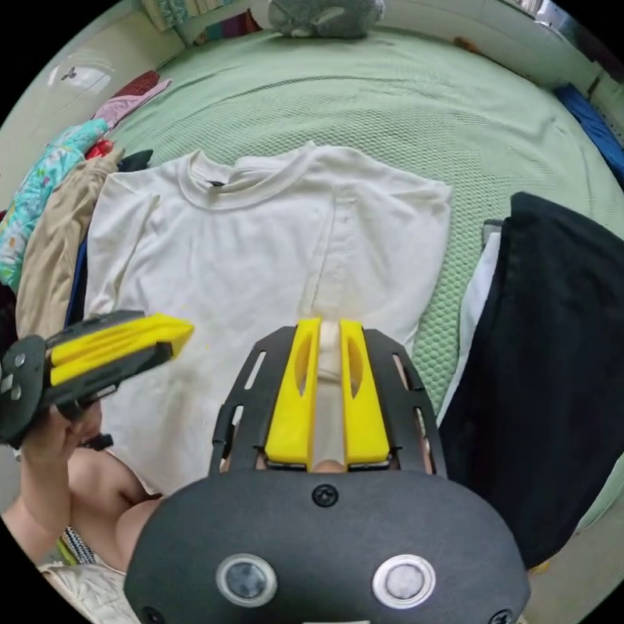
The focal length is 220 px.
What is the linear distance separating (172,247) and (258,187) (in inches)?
5.82

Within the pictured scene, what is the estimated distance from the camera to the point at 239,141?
298 millimetres

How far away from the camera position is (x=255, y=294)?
9.51 inches

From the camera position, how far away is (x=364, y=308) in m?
0.22

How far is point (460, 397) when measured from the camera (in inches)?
6.11

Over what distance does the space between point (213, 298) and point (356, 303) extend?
167 mm

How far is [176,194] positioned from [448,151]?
1.405ft

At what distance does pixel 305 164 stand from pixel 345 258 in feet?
0.50

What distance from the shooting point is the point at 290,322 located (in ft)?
0.75

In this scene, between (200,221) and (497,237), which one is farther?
(200,221)

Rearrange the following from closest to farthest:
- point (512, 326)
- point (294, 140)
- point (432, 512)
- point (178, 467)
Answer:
point (432, 512), point (512, 326), point (178, 467), point (294, 140)

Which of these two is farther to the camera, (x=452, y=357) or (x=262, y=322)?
(x=262, y=322)

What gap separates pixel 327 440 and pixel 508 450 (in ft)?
0.54

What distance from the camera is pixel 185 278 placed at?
0.862 feet

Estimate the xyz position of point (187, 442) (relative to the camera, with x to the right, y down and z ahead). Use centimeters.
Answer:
(-16.3, 16.0, 22.2)

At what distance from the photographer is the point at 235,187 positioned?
0.27 metres

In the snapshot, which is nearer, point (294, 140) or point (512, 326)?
point (512, 326)

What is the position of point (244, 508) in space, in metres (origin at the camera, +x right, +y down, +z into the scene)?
(-0.018, 0.047, 0.038)

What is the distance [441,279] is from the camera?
0.675ft

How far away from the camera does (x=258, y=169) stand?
259 millimetres

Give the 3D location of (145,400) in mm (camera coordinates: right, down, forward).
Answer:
(-240, 118, 244)

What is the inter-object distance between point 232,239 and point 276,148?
0.533 ft

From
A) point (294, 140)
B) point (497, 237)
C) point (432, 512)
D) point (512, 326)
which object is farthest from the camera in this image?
point (294, 140)
